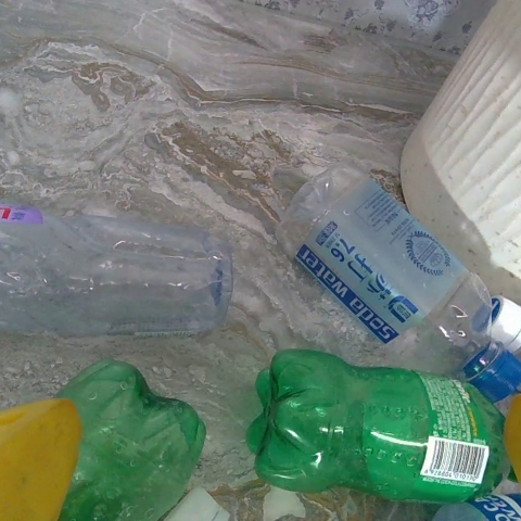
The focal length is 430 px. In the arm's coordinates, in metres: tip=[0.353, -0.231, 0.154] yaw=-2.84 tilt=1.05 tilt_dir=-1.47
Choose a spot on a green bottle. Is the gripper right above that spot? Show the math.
Green bottle: pixel (398, 434)
Spot straight below the gripper: (195, 479)
Gap right in the image ≈ 0.075 m
Gap up in the image ≈ 0.014 m
Image right, in the arm's axes = (cos(yaw), sin(yaw)) = (cos(-2.84), sin(-2.84)) = (-0.955, -0.297)
Image up, in the arm's axes = (-sin(yaw), cos(yaw)) = (0.297, -0.955)
Move = gap right × image right + gap up × image up = 0.075 × (-0.955, -0.297) + 0.014 × (0.297, -0.955) = (-0.067, -0.036) m
Target = tip + move = (0.353, -0.231) + (-0.067, -0.036) = (0.286, -0.267) m
Length of the move = √((-0.067)² + (-0.036)²) = 0.076 m
Lined up (within 0.02 m)? 0.076 ≥ 0.02, so no
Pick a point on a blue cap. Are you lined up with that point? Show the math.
Blue cap: pixel (497, 377)
Spot straight below the gripper: (195, 479)
Gap right in the image ≈ 0.153 m
Gap up in the image ≈ 0.052 m
Image right, in the arm's axes = (cos(yaw), sin(yaw)) = (cos(-2.84), sin(-2.84)) = (-0.955, -0.297)
Image up, in the arm's axes = (-sin(yaw), cos(yaw)) = (0.297, -0.955)
Move = gap right × image right + gap up × image up = 0.153 × (-0.955, -0.297) + 0.052 × (0.297, -0.955) = (-0.131, -0.095) m
Target = tip + move = (0.353, -0.231) + (-0.131, -0.095) = (0.222, -0.326) m
Length of the move = √((-0.131)² + (-0.095)²) = 0.162 m
Lined up (within 0.02 m)? 0.162 ≥ 0.02, so no
